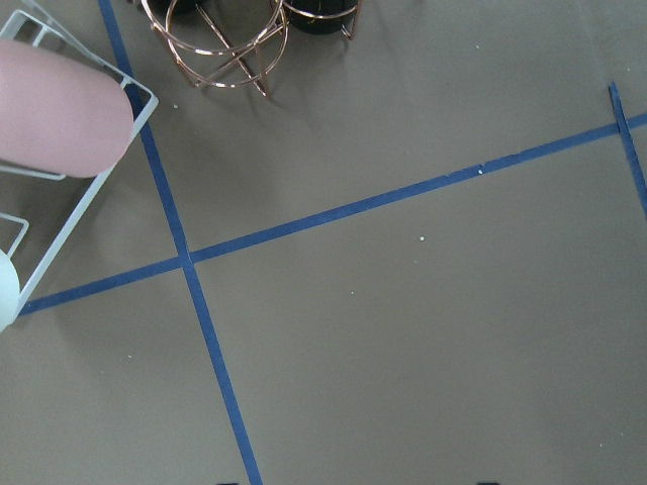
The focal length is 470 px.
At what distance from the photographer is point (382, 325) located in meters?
0.404

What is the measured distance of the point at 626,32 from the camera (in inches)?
16.47

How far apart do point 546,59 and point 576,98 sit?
0.144 feet

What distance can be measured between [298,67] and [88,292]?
0.258 meters

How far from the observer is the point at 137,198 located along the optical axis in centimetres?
39.1

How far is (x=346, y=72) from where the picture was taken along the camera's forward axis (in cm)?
40.2

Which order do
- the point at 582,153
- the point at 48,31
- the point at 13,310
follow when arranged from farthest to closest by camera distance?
the point at 582,153 > the point at 48,31 > the point at 13,310

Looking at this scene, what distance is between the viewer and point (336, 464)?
1.317ft

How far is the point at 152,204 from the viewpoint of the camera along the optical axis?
392mm

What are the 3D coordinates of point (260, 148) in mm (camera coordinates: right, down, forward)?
(-54, -82, 398)

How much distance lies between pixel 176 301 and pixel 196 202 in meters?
0.085

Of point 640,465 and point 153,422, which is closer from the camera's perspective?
point 153,422

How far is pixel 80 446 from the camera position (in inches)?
15.26

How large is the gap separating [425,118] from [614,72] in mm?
177

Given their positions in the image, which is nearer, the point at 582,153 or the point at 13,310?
the point at 13,310

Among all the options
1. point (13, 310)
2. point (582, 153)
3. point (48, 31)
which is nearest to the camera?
point (13, 310)

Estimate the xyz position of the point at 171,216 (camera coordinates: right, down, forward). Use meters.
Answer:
(-0.127, -0.024, 0.393)

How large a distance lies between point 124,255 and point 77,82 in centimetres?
15.4

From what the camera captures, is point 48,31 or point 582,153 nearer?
point 48,31

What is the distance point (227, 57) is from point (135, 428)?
1.051 ft

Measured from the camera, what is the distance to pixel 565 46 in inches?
16.32

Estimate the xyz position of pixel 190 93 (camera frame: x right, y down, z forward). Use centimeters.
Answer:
(-11.2, -12.7, 39.4)

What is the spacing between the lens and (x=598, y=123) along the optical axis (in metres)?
0.416
